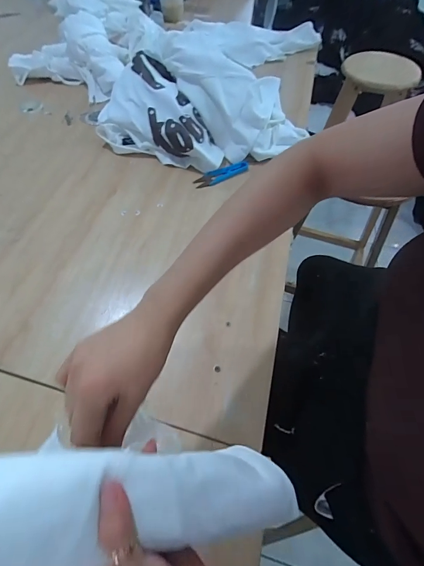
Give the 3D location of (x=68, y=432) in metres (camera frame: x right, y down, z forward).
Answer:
(-0.109, 0.112, 0.259)

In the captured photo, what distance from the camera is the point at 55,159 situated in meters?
0.680

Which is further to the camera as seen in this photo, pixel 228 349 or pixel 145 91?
pixel 145 91

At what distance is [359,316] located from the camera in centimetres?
59.2

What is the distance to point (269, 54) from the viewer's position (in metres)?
0.903

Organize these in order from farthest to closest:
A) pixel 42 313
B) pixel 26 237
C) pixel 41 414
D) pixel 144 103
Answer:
1. pixel 144 103
2. pixel 26 237
3. pixel 42 313
4. pixel 41 414

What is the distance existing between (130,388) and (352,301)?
49.5cm

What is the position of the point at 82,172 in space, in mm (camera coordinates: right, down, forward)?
(-277, -235, 672)

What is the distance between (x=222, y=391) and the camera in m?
0.452

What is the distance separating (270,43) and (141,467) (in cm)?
110.9

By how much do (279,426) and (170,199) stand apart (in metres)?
0.420

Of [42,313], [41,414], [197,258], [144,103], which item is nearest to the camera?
[197,258]

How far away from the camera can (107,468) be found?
0.232 metres

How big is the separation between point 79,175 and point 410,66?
1.359 metres

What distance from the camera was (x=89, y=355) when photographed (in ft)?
0.821

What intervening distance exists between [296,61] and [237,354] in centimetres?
89.6

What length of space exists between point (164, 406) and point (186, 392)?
1.32 inches

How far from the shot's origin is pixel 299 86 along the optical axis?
1.021 metres

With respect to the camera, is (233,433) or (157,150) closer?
(233,433)

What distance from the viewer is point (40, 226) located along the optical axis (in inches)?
23.10

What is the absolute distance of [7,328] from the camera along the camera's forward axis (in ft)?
1.592

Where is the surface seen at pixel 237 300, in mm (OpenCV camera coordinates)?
(38, 25, 514)

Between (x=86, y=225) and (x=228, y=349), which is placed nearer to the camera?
(x=228, y=349)
